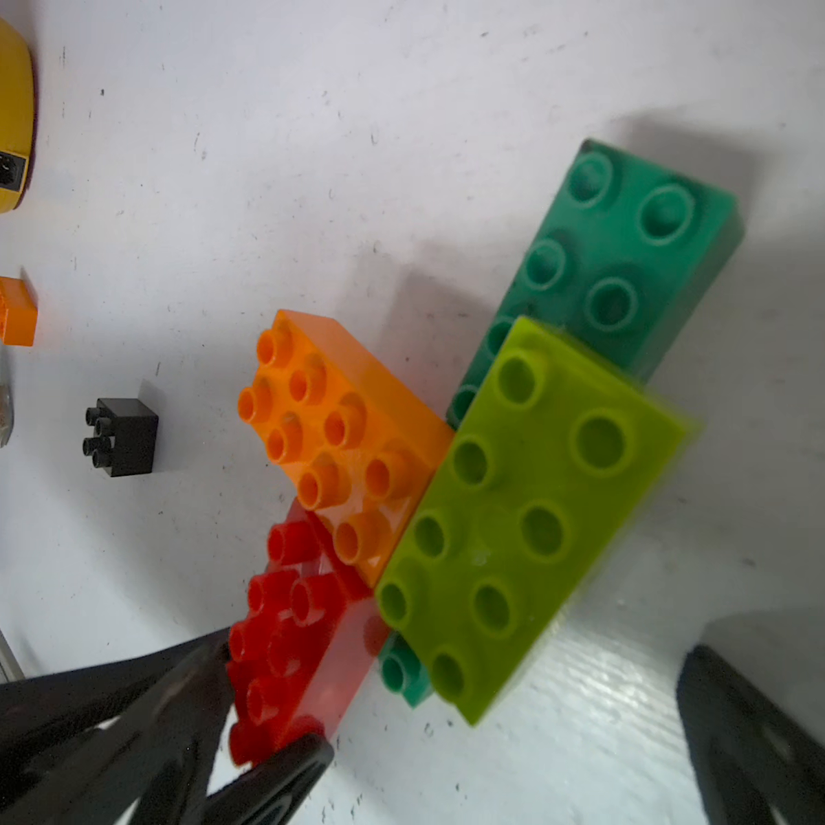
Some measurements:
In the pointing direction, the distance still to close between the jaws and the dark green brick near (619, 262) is 25 millimeters.
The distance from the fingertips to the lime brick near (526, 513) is 41 millimeters.
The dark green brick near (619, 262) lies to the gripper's right.
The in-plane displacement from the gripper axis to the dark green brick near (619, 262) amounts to 30 millimeters right and 72 millimeters up.
